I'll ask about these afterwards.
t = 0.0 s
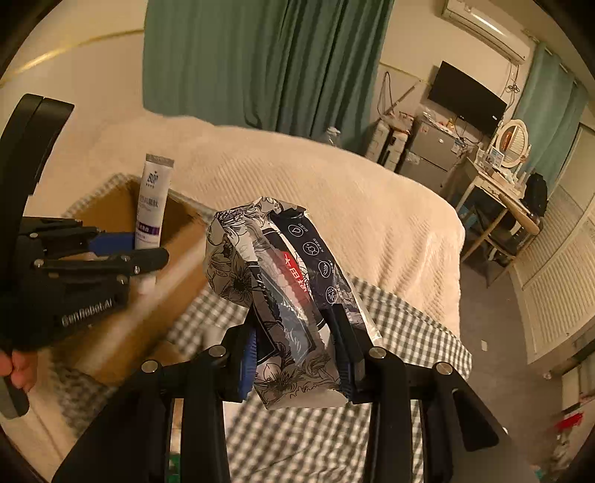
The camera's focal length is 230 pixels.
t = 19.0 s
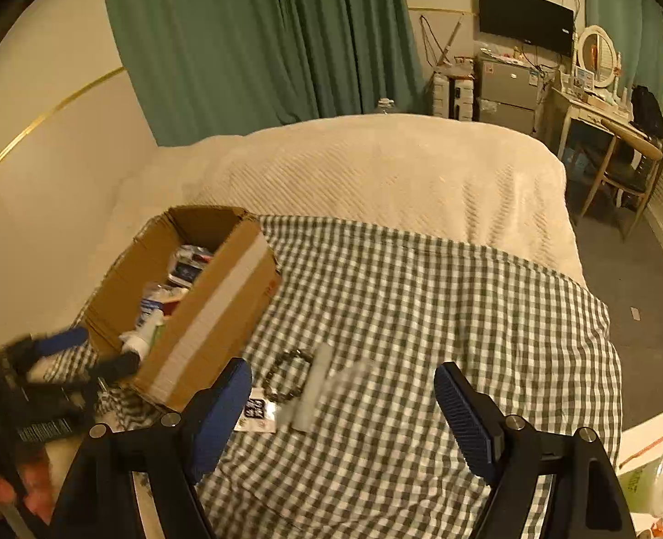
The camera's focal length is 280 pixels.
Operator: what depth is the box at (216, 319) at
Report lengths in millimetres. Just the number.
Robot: 328
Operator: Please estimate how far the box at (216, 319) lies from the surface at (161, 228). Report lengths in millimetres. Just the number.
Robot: 256
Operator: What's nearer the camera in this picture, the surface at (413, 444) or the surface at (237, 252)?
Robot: surface at (413, 444)
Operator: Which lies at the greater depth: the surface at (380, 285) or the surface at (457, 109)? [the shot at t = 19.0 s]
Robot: surface at (457, 109)
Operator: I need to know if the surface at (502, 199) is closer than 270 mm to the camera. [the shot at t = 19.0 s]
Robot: No.
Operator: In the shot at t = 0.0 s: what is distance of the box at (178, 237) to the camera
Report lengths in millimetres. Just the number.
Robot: 263
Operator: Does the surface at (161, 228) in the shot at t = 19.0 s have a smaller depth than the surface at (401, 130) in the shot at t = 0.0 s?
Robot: Yes.
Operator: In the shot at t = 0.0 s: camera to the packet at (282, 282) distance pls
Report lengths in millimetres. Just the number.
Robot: 106
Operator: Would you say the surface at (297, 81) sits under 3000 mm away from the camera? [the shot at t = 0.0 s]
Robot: Yes.
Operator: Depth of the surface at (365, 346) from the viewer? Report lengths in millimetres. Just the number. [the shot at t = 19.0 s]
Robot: 373
